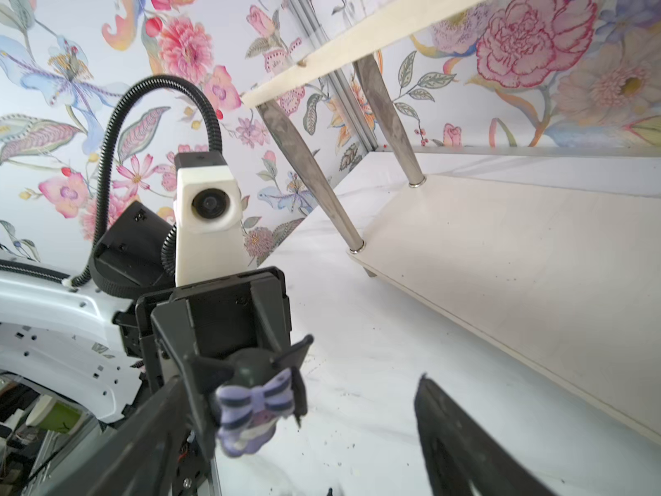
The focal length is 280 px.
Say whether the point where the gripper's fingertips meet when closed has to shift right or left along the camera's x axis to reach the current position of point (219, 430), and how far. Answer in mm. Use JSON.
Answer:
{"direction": "left", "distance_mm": 31}

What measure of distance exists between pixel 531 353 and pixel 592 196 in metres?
0.187

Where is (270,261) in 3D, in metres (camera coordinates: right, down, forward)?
(-0.171, 0.031, 0.754)

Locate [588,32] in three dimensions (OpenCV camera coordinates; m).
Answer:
(0.339, -0.268, 0.398)

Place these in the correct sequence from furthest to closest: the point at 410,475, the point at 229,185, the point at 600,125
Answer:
the point at 600,125, the point at 410,475, the point at 229,185

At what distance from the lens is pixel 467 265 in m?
0.360

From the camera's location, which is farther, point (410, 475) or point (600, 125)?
point (600, 125)

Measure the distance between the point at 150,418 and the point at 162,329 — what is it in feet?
0.270

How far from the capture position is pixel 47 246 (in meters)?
0.543

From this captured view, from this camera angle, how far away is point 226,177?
14.9 cm

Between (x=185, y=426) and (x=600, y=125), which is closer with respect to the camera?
(x=185, y=426)

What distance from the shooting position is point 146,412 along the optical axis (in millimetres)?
72

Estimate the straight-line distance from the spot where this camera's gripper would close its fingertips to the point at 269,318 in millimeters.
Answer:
70

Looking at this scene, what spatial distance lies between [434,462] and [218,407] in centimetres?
7.6

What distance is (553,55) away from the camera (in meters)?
0.440

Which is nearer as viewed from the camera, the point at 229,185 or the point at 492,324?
the point at 229,185

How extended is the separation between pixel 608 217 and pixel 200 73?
0.747 meters

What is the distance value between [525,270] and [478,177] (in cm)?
27.5

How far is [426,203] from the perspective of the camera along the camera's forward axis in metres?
0.471

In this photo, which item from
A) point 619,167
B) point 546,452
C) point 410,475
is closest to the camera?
point 546,452

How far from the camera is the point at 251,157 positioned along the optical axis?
72.8 centimetres

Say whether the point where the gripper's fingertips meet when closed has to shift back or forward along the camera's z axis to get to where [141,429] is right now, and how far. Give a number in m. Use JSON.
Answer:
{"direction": "back", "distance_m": 0.029}

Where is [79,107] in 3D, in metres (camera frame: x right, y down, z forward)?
(-0.528, -0.276, 0.507)

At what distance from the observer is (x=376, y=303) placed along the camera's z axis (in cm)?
47.9

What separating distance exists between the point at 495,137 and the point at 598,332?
44.5 cm

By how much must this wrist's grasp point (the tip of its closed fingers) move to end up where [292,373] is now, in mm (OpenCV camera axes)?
(-5, 6, 29)

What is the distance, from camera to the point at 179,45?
1.869 ft
